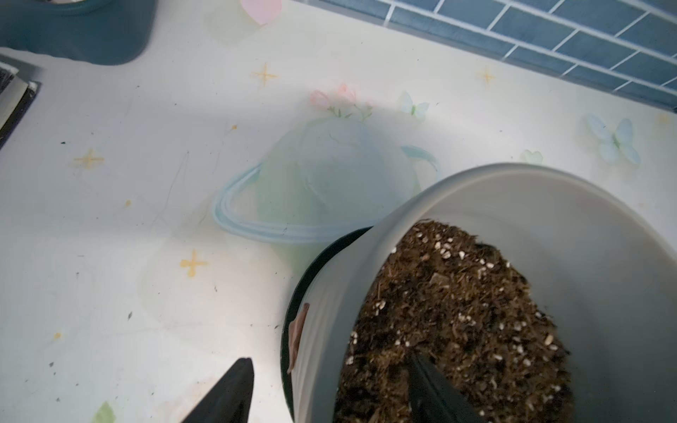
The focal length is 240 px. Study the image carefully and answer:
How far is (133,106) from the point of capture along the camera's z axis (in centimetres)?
24.3

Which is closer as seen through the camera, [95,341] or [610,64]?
[95,341]

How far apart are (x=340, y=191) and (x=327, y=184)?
0.055ft

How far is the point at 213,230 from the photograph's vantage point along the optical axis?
23.6cm

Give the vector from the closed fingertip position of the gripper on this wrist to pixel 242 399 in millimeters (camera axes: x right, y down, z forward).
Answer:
(-29, 3, -18)

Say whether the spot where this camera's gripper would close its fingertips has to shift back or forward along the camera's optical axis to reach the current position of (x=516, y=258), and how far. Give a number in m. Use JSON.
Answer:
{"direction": "forward", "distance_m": 0.072}

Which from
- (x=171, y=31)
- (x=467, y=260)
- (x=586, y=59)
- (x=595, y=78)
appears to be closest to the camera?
(x=467, y=260)

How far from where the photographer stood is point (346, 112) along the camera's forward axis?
29.7 cm

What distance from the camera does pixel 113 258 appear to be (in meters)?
0.214

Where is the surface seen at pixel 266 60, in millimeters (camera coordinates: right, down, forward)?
(-78, -189, 288)

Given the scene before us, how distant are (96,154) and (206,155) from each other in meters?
0.096

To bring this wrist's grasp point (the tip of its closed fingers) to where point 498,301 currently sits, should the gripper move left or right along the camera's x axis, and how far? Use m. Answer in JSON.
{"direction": "right", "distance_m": 0.117}

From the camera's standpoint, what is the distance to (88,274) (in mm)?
208

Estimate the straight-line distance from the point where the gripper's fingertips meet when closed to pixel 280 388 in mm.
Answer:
163

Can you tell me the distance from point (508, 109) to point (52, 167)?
560 millimetres

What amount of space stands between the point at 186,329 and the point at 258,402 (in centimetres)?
9.1

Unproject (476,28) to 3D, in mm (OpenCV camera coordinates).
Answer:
(222, -283, 361)

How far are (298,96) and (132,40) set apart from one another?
16.9cm

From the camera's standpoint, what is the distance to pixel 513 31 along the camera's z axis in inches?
14.25

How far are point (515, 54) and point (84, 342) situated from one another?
2.155 feet

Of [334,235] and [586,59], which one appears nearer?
[334,235]

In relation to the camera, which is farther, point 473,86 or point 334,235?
point 473,86

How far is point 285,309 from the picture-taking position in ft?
0.775

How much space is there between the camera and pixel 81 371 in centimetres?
19.4

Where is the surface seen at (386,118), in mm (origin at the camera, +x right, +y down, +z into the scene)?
(72, -131, 309)

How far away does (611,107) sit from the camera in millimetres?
422

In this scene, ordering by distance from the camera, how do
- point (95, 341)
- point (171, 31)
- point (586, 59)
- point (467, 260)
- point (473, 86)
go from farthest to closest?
1. point (586, 59)
2. point (473, 86)
3. point (171, 31)
4. point (95, 341)
5. point (467, 260)
